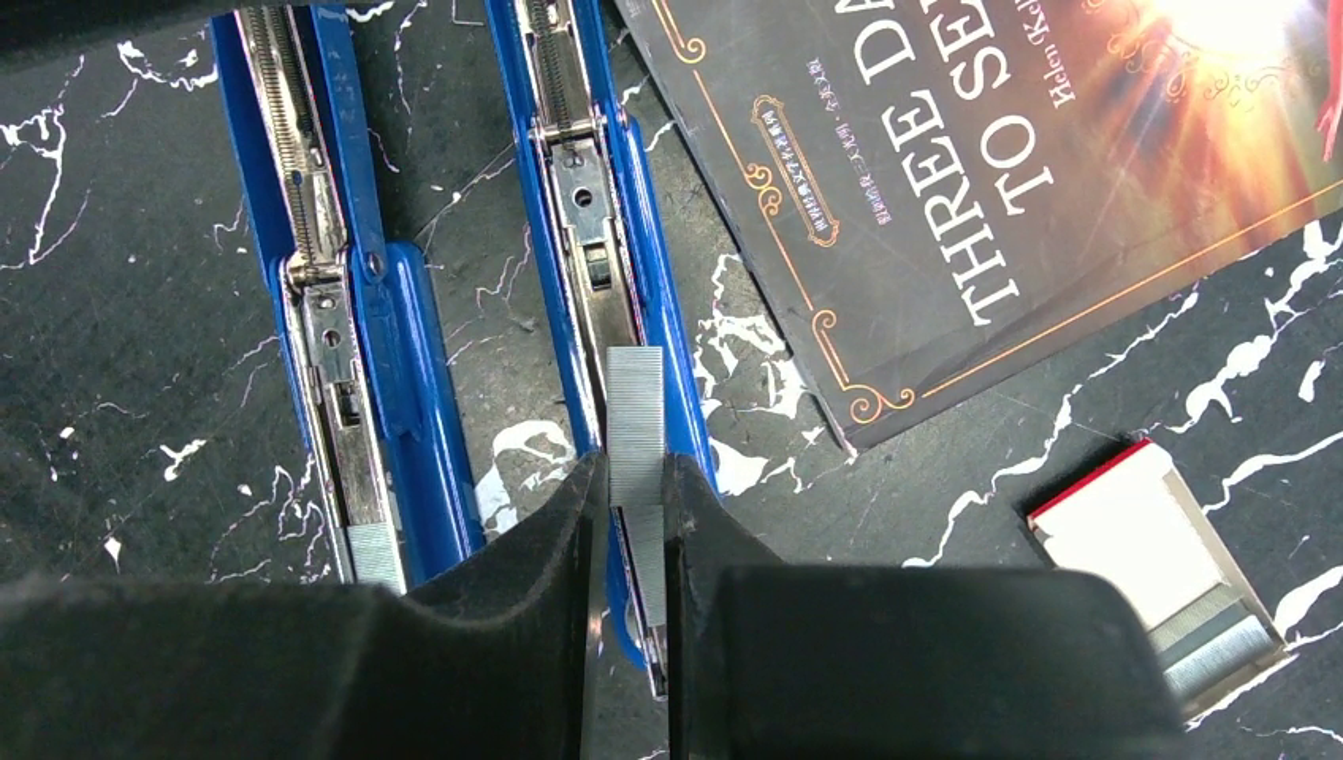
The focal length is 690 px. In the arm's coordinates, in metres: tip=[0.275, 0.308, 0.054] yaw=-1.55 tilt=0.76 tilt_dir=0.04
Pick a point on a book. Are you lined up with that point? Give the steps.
Book: at (990, 167)
Where the gripper would land if it went straight down: (636, 468)
Gap right in the image ≈ 0.086 m
Gap up in the image ≈ 0.069 m
Image right, in the arm's axes = (cos(yaw), sin(yaw)) = (cos(-1.55), sin(-1.55)) = (0.021, -1.000)
Image up, in the arm's axes = (-sin(yaw), cos(yaw)) = (1.000, 0.021)
Move = gap right × image right + gap up × image up = 0.086 × (0.021, -1.000) + 0.069 × (1.000, 0.021) = (0.071, -0.085) m
New position = tip + move = (0.275, 0.308) + (0.071, -0.085) = (0.346, 0.223) m
Length of the move = √(0.071² + (-0.085)²) = 0.111 m
Lined up (within 0.02 m)? 0.111 ≥ 0.02, so no
